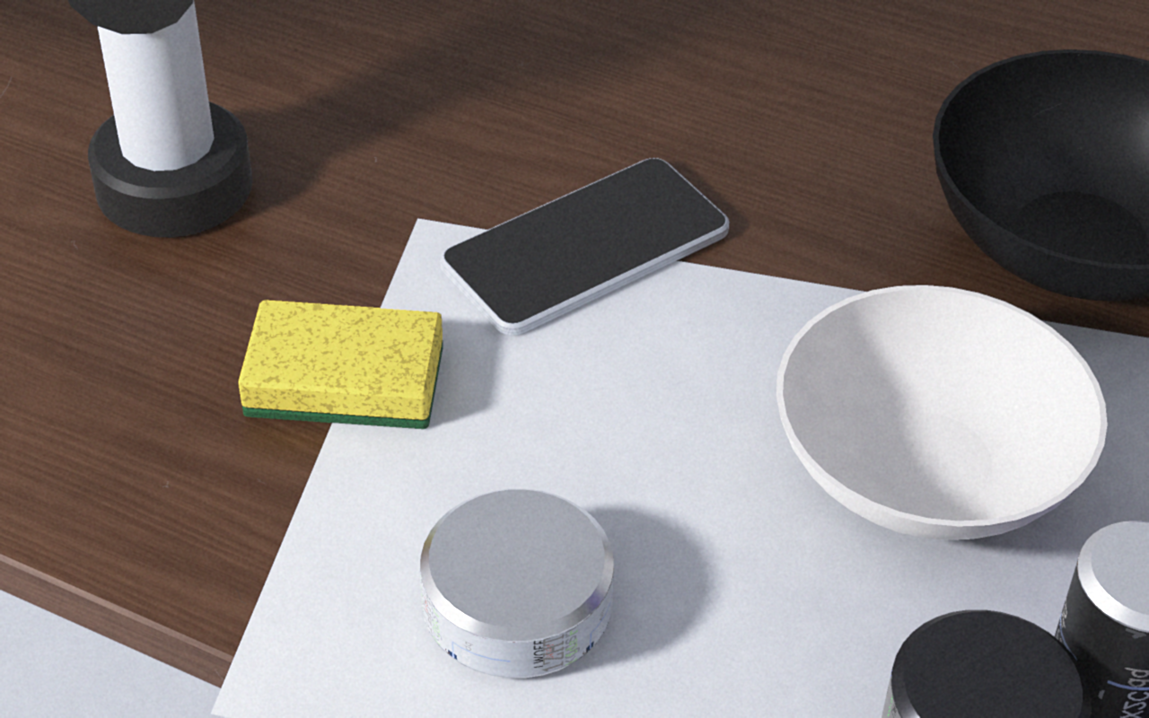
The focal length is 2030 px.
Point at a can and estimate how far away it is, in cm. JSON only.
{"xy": [516, 582], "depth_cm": 87.9}
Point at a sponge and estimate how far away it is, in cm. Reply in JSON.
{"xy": [342, 364], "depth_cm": 98.2}
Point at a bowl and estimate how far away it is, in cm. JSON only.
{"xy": [940, 411], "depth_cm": 99.5}
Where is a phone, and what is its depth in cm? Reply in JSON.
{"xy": [583, 245], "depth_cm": 106.8}
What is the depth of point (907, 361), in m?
1.003
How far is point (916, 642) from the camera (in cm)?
76.8
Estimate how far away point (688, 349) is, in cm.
102.8
